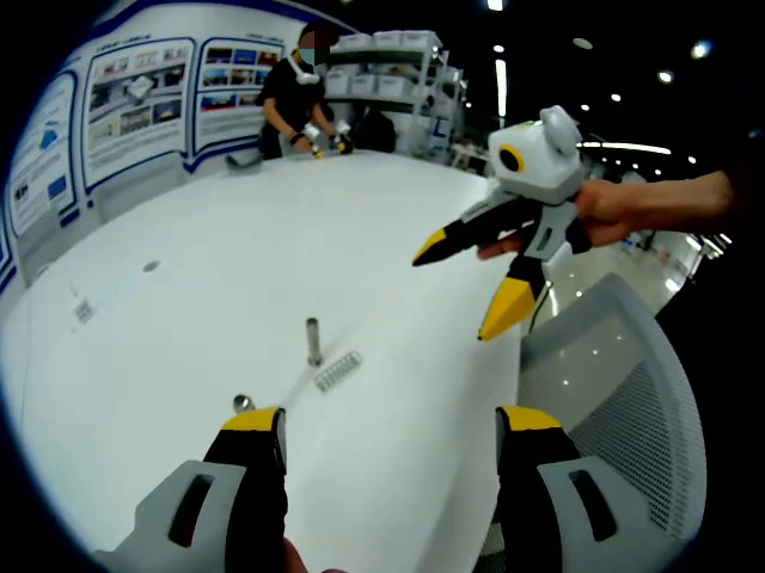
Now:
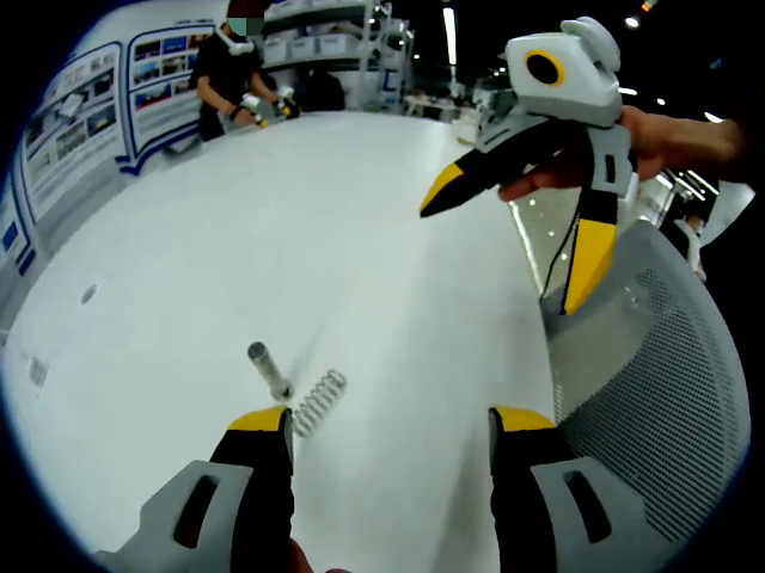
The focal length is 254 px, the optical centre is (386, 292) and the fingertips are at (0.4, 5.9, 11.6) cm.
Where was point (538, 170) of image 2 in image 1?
[511, 236]
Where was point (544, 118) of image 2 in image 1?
[514, 196]
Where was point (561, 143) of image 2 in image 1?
[529, 216]
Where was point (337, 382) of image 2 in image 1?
[355, 361]
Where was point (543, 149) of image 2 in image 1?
[515, 220]
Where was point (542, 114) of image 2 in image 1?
[513, 193]
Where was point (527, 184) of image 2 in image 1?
[498, 247]
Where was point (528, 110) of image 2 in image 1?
[505, 189]
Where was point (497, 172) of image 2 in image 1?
[475, 237]
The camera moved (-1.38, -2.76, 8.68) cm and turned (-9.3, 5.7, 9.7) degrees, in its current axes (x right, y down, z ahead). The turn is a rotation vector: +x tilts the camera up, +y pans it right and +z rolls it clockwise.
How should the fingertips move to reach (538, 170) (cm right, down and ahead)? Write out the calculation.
In image 1: (511, 236)
Lens distortion: too large to triangulate
Depth by eye: about 15.3 cm
Right of the camera: about 11.6 cm
Down from the camera: about -9.4 cm
Offset = (right, down, depth) - fingertips = (11.6, -9.4, 15.3) - (0.4, 5.9, 11.6) = (11.2, -15.3, 3.7) cm
Would the fingertips close on that exact spot? no
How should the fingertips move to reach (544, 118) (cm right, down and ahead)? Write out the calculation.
In image 1: (514, 196)
Lens distortion: too large to triangulate
Depth by eye: about 12.4 cm
Right of the camera: about 11.4 cm
Down from the camera: about -12.5 cm
Offset = (right, down, depth) - fingertips = (11.4, -12.5, 12.4) - (0.4, 5.9, 11.6) = (11.0, -18.4, 0.8) cm
Would the fingertips close on that exact spot? no
